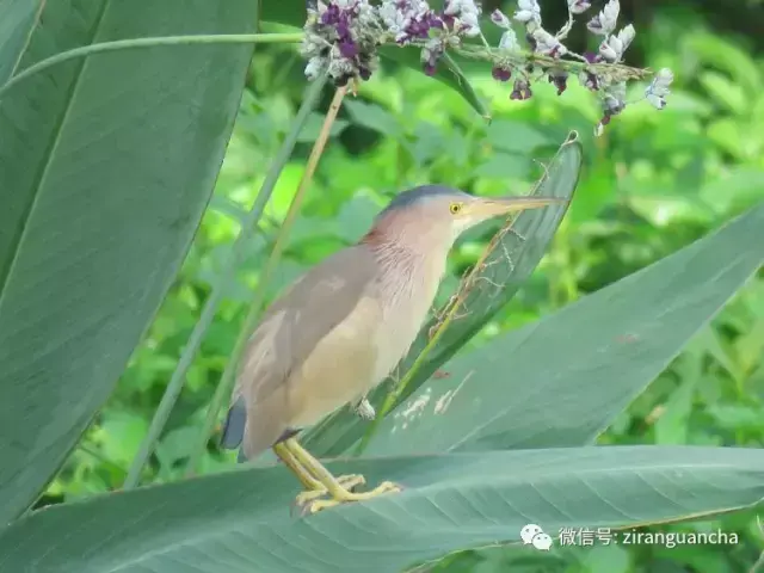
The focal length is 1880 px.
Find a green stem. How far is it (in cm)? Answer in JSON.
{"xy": [223, 283], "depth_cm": 103.6}
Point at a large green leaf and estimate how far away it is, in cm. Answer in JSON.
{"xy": [479, 296], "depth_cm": 114.0}
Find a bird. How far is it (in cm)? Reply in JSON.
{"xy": [347, 333], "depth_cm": 98.6}
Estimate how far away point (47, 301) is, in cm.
102.9
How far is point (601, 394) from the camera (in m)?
1.20
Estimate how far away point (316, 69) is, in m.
0.87
